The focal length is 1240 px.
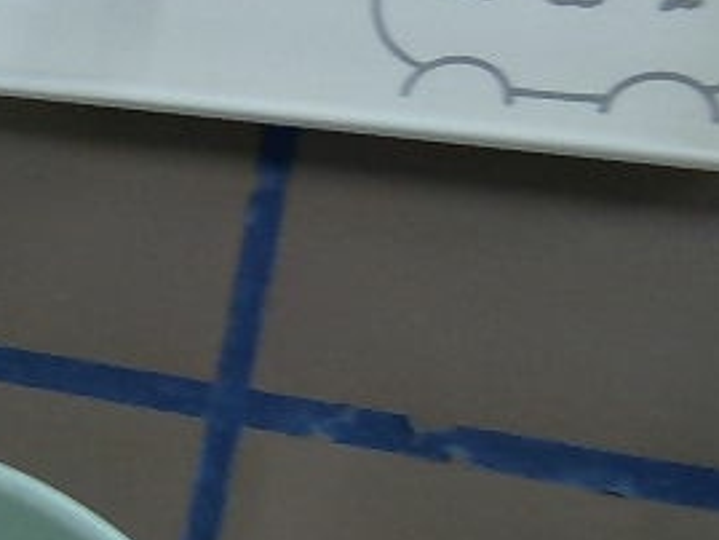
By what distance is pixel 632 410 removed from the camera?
30.6 centimetres

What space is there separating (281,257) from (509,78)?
0.07m

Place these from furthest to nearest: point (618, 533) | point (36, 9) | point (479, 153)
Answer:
point (36, 9) → point (479, 153) → point (618, 533)

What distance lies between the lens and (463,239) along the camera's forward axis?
0.32 m

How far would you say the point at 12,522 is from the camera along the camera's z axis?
18.2 cm

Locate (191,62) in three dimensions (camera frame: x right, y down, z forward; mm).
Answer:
(-47, -57, 341)

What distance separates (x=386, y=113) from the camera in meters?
0.33

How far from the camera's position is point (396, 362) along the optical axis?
0.32 meters

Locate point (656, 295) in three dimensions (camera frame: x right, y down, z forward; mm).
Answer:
(72, 6, 311)

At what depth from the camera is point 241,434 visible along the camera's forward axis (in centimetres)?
32.1

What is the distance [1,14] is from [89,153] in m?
0.05

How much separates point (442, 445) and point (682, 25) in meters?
0.12

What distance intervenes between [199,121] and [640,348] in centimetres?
13.1

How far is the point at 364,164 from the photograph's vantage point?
0.33 meters

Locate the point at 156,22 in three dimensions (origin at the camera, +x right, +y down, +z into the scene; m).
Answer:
(-0.057, -0.070, 0.346)

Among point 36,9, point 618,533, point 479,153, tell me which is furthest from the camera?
point 36,9

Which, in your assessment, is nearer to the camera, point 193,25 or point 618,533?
point 618,533

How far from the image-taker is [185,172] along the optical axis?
338 mm

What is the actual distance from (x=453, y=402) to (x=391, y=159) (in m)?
0.07

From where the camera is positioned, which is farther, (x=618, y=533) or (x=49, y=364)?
(x=49, y=364)

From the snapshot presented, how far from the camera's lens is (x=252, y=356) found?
1.065 ft

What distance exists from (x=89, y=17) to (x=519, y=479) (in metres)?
0.17
